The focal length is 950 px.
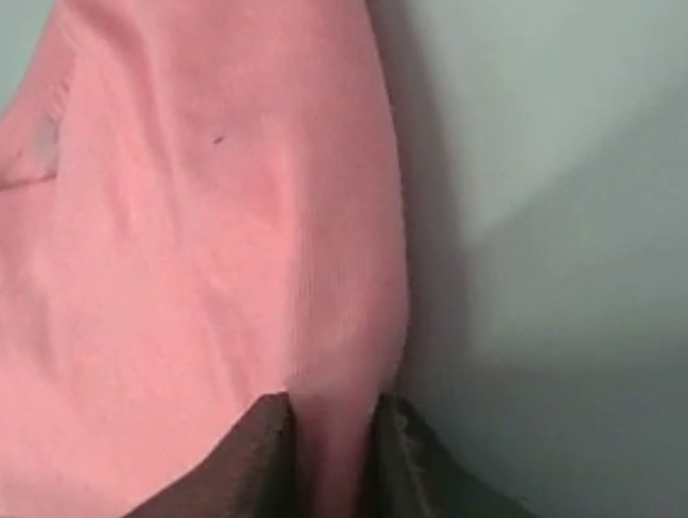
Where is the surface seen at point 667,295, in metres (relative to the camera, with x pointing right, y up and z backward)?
(0.041, -0.005, -0.118)

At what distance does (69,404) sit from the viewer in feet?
0.706

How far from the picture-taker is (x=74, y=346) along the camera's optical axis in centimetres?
21.5

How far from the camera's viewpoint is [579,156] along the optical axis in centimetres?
12.6

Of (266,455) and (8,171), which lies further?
(8,171)

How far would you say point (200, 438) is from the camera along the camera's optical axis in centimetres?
17.8

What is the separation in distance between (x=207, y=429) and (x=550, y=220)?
0.081 metres

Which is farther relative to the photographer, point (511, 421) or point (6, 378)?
point (6, 378)

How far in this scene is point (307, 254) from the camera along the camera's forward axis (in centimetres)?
15.6

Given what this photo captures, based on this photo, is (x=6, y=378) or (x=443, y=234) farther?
(x=6, y=378)

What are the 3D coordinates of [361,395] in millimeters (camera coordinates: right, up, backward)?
(2, -21, -145)

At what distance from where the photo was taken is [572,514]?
5.09 inches

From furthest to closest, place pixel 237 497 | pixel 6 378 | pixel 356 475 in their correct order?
pixel 6 378, pixel 356 475, pixel 237 497

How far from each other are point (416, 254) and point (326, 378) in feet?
0.079

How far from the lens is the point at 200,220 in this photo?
17.5 centimetres

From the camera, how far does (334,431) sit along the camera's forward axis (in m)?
0.143

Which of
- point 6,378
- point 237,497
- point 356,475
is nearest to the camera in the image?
point 237,497

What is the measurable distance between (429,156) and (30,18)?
0.153m

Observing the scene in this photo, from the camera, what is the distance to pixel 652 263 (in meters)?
0.119

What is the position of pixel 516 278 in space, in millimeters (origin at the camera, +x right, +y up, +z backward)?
(25, -3, -135)

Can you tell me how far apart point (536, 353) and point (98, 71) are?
0.370 ft

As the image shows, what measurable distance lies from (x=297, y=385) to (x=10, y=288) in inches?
4.57
